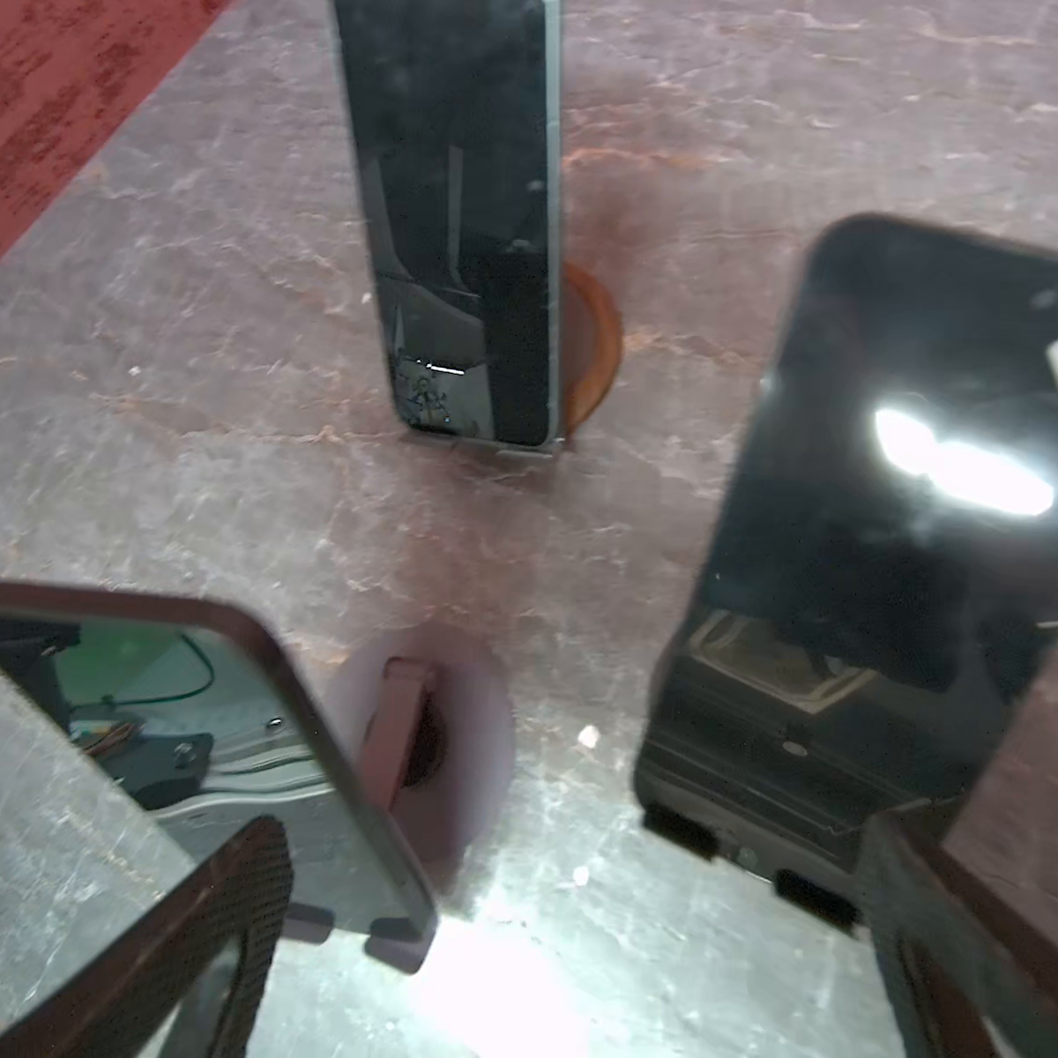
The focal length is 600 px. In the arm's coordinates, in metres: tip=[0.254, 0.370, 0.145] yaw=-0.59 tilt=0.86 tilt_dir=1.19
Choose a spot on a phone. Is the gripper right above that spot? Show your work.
Phone: at (450, 68)
Spot straight below the gripper: (644, 799)
Error right in the picture ≈ -0.035 m
Error up in the picture ≈ 0.194 m
Picture right, in the arm's axes = (cos(yaw), sin(yaw)) = (cos(-0.59), sin(-0.59)) = (0.831, -0.556)
Picture up, in the arm's axes = (-sin(yaw), cos(yaw)) = (0.556, 0.831)
Move = error right * picture right + error up * picture up = -0.035 * (0.831, -0.556) + 0.194 * (0.556, 0.831) = (0.079, 0.181) m
New position = tip + move = (0.254, 0.370) + (0.079, 0.181) = (0.333, 0.551) m
Length of the move = sqrt(0.079^2 + 0.181^2) = 0.197 m
Lined up (within 0.02 m)? 0.197 >= 0.02, so no
